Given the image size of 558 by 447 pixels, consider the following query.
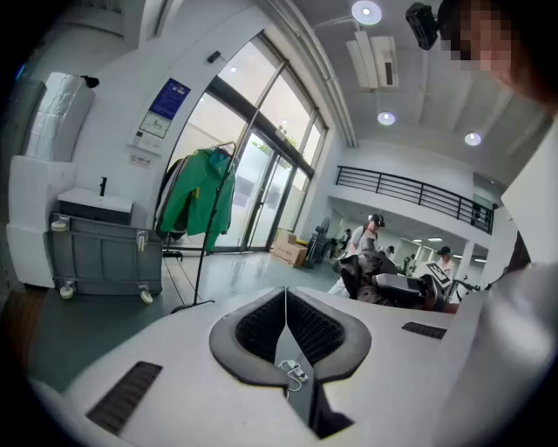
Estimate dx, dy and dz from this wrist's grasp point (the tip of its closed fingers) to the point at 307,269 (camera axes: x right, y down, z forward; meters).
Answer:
(0.635, 1.105, 3.045)

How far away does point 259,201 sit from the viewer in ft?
9.099

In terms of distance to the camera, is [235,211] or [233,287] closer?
[233,287]

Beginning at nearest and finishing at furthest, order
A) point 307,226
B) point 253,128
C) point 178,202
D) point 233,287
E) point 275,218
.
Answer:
point 178,202
point 233,287
point 253,128
point 275,218
point 307,226

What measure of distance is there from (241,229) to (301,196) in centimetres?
216.1

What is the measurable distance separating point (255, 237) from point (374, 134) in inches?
222.74

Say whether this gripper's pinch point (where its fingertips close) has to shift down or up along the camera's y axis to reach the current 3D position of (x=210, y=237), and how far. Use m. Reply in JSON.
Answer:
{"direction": "down", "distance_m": 0.080}

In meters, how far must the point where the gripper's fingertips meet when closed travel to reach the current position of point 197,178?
0.947

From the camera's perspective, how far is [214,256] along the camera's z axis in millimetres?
2228

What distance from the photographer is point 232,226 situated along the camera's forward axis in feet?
8.288

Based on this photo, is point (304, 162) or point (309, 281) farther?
point (304, 162)

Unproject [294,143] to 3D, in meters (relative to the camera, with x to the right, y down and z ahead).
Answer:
(0.325, -2.047, 3.081)

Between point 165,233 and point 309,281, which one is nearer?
point 165,233

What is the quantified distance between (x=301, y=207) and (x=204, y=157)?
3.508 metres

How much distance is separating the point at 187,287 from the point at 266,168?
2.491 m

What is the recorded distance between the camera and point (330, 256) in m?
4.479

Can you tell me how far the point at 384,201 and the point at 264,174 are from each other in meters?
3.920

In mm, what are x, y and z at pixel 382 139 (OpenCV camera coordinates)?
(3843, -3204, 3790)

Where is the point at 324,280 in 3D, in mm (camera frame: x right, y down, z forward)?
(957, 1279, 2706)

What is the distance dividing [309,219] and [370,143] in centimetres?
396.3

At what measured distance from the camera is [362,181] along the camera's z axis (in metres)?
4.155

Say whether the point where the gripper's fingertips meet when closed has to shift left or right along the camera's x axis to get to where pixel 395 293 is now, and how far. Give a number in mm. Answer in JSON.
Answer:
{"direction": "right", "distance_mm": 154}

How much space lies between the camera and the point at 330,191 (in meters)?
4.708

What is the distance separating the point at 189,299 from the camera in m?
1.087

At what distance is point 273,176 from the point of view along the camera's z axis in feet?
9.400

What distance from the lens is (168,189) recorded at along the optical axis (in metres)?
0.798

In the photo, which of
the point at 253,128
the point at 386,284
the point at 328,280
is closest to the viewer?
the point at 386,284
